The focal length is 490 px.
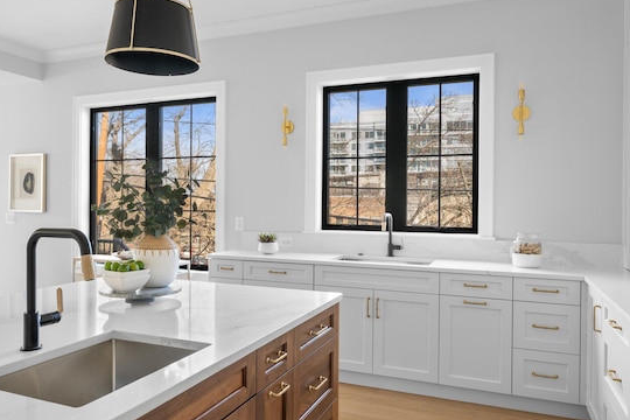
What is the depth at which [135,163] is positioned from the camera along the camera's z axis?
4.95m

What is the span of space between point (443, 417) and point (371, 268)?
3.28ft

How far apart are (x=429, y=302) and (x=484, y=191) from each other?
3.08 ft

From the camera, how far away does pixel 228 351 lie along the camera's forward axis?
1.27 m

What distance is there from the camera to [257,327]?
1521 mm

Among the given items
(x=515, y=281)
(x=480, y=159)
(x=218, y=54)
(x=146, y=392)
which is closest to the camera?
(x=146, y=392)

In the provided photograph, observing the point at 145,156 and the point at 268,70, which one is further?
the point at 145,156

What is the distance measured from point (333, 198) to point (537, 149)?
1588 millimetres

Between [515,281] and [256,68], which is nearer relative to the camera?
[515,281]

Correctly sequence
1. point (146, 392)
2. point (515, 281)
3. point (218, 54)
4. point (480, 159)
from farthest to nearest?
point (218, 54) > point (480, 159) > point (515, 281) > point (146, 392)

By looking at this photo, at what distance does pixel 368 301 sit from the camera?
338cm

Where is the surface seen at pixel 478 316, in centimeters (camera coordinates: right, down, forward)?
(102, 67, 313)

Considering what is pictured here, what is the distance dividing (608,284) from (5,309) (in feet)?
9.16

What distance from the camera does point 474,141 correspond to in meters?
3.73

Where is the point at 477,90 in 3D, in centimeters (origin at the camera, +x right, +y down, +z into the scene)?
(121, -89, 372)

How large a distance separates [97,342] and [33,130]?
4719 millimetres

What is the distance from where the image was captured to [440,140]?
3.83m

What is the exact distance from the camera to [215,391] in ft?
3.96

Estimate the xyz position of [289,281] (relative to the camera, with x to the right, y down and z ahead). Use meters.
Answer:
(-0.19, 0.52, 3.60)

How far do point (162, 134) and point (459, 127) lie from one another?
2818 millimetres

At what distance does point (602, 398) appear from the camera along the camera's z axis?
248cm

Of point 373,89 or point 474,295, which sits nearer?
point 474,295

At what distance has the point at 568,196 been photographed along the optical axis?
340cm
